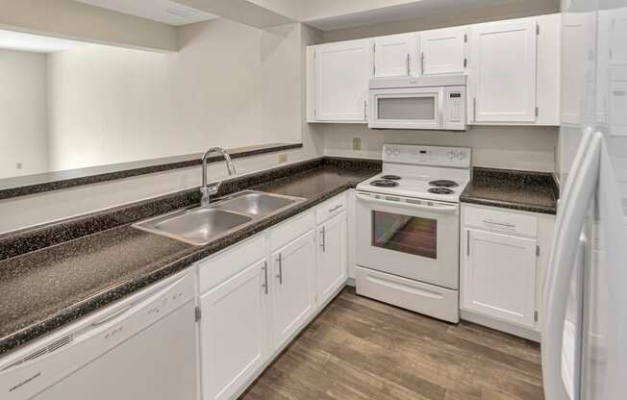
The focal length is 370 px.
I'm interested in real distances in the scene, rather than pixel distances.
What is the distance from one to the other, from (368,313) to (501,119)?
1.65 metres

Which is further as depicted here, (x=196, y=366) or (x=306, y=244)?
(x=306, y=244)

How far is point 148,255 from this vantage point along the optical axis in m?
1.42

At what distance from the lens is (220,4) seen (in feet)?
8.72

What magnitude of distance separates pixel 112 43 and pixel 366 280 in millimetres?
3827

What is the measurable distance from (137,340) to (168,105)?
4.07 metres

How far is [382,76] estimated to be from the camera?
9.46 feet

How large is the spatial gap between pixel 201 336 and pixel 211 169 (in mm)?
1166

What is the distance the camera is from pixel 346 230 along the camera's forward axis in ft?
9.42

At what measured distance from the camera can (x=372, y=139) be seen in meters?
3.41

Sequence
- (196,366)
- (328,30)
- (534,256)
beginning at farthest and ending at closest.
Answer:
(328,30) > (534,256) > (196,366)

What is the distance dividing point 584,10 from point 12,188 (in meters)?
1.95

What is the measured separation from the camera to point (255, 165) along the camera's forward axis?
9.28ft

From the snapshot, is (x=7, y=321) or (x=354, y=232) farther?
(x=354, y=232)

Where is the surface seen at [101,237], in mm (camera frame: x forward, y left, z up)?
(1632, 948, -170)

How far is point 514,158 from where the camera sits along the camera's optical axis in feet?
9.17

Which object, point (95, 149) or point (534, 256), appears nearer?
point (534, 256)

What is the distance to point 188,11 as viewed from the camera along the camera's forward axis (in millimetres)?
3902

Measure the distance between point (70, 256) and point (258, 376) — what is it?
1.16 m

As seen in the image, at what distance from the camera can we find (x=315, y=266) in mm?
2451

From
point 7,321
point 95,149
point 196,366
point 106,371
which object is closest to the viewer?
point 7,321

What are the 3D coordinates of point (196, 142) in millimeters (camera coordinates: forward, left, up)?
(4539, 1453, 711)

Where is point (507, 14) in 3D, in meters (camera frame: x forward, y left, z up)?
(2.69, -1.43, 1.36)
